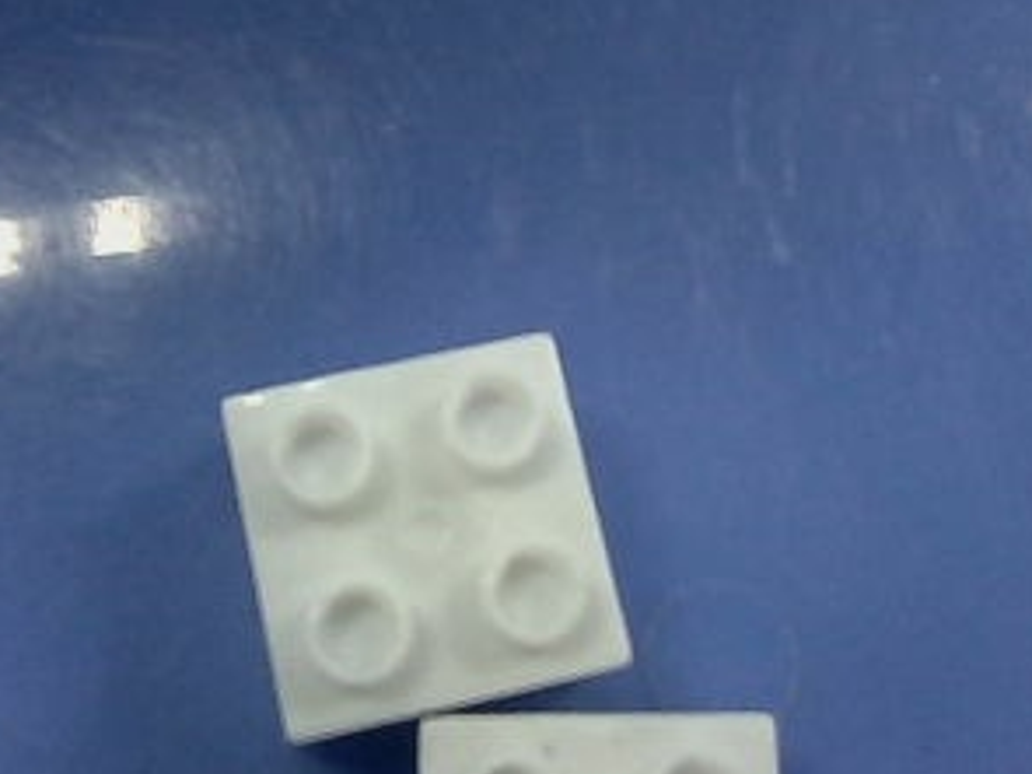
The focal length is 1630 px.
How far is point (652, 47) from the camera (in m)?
0.186
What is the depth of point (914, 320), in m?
0.179
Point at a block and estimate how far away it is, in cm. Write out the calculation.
Pixel: (432, 562)
Endpoints: (385, 366), (461, 705)
Size in pixels = sqrt((461 - 385)**2 + (705 - 366)**2) = 347 px
Physical size ~ 3.2 cm
Distance = focal length * physical size / size in pixels = 1630 * 3.2 / 347 = 15.0 cm
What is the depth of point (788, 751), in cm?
16.5
